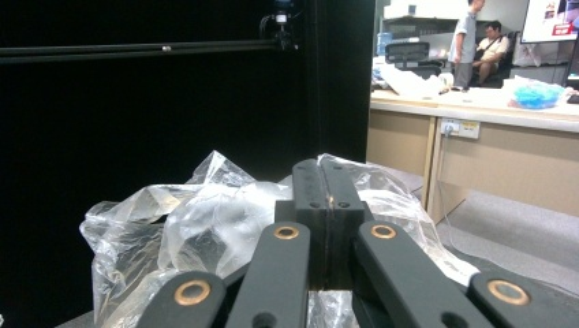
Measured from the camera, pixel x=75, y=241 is 1.02 m away.
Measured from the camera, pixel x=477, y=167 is 1.42 m away.
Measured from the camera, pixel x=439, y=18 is 4.76 m away.
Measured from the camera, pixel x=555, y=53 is 3.55 m away.
